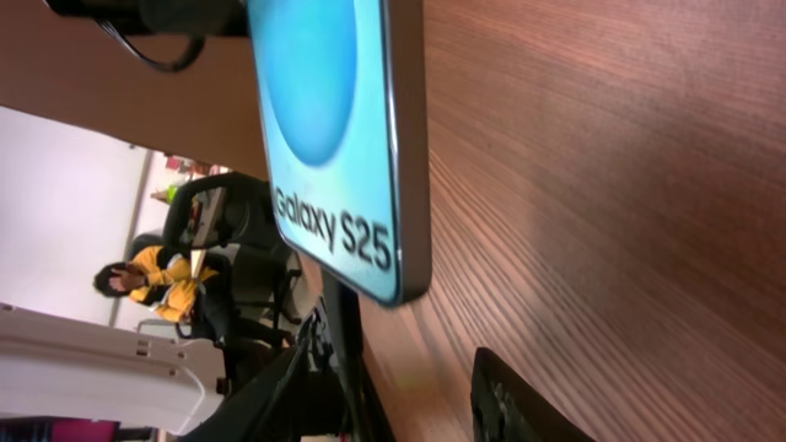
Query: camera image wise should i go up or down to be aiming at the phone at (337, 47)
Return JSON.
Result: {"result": "up"}
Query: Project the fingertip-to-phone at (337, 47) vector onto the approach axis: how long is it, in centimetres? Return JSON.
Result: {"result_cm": 1.0}
